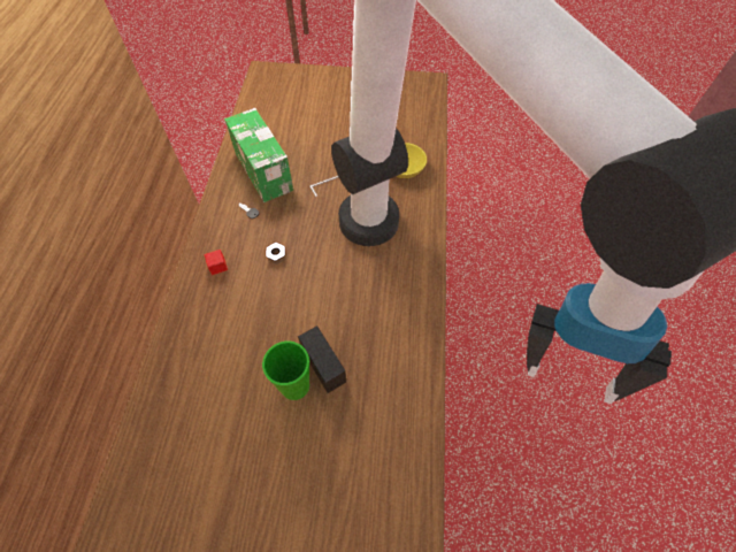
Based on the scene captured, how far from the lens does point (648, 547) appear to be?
4.159 ft

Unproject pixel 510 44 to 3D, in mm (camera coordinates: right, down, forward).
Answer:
(109, -178, 359)

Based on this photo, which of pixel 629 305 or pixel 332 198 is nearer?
pixel 629 305

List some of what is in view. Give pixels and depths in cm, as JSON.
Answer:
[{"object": "box", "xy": [260, 154], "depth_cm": 89.9}, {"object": "cube", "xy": [215, 262], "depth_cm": 84.8}, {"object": "block", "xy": [323, 359], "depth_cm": 72.5}, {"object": "cup", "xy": [288, 368], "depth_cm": 75.0}]

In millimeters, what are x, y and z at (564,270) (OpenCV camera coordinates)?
(724, -19, 1727)

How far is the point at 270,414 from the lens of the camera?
2.419 feet

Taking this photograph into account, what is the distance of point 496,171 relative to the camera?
1.983 metres

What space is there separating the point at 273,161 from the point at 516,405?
3.506 ft

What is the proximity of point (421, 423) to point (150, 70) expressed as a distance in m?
2.340

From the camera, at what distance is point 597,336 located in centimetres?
42.2

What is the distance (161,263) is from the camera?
4.947ft

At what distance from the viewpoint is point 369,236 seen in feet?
2.878

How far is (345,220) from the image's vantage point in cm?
89.5

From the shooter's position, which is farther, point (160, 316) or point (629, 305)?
point (160, 316)

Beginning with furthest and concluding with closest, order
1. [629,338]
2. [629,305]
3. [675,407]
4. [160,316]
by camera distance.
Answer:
[675,407]
[160,316]
[629,338]
[629,305]

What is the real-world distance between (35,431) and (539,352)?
42.05 inches

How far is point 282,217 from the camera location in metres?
0.941

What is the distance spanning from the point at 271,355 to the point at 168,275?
1.023 metres
